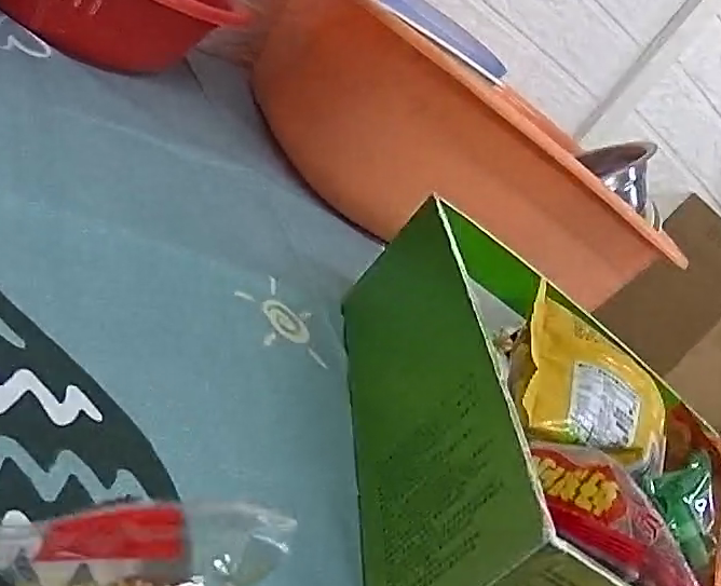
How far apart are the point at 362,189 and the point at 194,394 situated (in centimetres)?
24.3

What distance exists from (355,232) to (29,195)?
9.06 inches

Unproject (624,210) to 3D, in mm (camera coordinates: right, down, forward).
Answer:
(164, -55, 482)

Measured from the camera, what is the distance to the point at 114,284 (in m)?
0.27

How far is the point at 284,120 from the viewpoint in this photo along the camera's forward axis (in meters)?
0.50

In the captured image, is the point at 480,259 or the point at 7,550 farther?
the point at 480,259

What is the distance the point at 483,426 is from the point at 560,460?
0.03 metres

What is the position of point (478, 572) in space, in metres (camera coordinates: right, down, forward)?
(0.032, 0.070, 0.199)

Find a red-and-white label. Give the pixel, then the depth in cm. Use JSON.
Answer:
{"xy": [112, 536], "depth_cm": 13.8}

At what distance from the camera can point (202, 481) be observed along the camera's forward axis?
225 millimetres

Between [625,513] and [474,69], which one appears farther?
[474,69]

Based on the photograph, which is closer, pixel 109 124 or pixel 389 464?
pixel 389 464

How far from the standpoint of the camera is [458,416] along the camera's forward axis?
0.818 ft

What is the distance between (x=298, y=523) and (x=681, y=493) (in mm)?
141

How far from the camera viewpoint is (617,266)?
54.9 centimetres

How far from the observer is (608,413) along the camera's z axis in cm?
28.6

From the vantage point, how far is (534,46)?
28.77 inches

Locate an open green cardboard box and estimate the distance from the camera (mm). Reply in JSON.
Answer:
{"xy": [427, 473], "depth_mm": 246}

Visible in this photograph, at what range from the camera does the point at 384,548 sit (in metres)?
0.24
